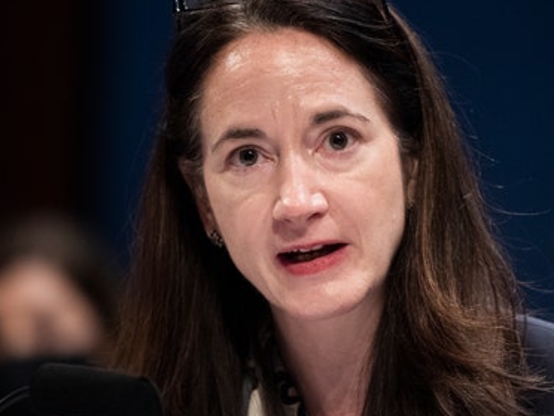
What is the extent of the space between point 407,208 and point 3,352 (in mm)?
4361

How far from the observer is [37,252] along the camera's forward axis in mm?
10238

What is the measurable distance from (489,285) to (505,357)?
18 centimetres

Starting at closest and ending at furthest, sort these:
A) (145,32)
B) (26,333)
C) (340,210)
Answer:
(340,210) → (26,333) → (145,32)

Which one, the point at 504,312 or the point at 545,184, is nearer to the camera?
the point at 504,312

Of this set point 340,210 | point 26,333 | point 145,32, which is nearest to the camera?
point 340,210

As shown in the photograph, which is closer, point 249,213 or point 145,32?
point 249,213

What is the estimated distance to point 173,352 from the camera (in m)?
5.69

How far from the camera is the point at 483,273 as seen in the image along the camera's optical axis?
17.8ft

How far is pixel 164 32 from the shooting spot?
11890mm

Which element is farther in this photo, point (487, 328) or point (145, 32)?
point (145, 32)

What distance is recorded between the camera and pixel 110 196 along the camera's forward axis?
12.5m

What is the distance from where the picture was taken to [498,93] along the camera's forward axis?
37.1ft

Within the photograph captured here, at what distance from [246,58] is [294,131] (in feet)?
0.58

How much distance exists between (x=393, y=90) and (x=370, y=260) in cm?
30

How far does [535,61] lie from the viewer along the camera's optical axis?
11.4 metres

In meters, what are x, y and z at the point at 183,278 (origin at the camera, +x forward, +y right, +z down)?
(5.75, -0.15, 0.11)

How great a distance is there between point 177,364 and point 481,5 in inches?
233

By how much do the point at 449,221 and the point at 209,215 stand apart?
1.45ft

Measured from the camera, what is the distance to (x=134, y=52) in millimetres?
12235

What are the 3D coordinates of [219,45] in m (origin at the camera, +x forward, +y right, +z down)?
(5.36, -0.09, -0.25)

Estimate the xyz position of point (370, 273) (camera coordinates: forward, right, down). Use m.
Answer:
(5.22, 0.14, 0.10)

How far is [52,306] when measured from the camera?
988 centimetres
